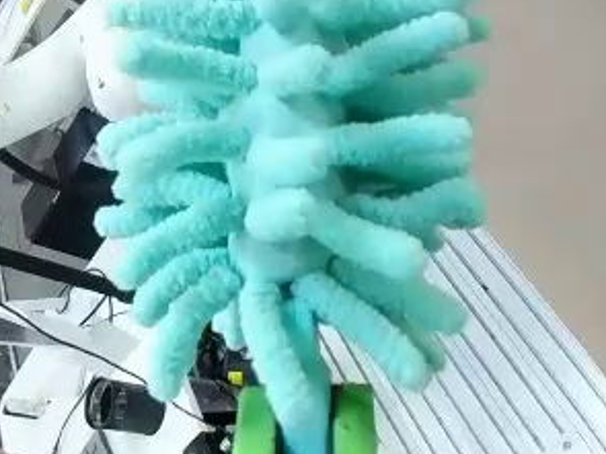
Input: Depth reading at the spot at <1, 77> (cm)? Just the number.
Output: 101.4
Input: Depth reading at the spot at <229, 15> (cm)? Just the number.
Output: 11.7
Input: Depth reading at the teal duster at <292, 31> (cm)? Just the number.
Output: 11.5
Input: Depth reading at the spot at <190, 282> (cm)? Just the number.
Output: 12.4
Input: Depth reading at the spot at <126, 401> (cm)? Just the number.
Output: 107.7
Input: Depth reading at the spot at <526, 231> (cm)? Just the number.
Output: 71.8
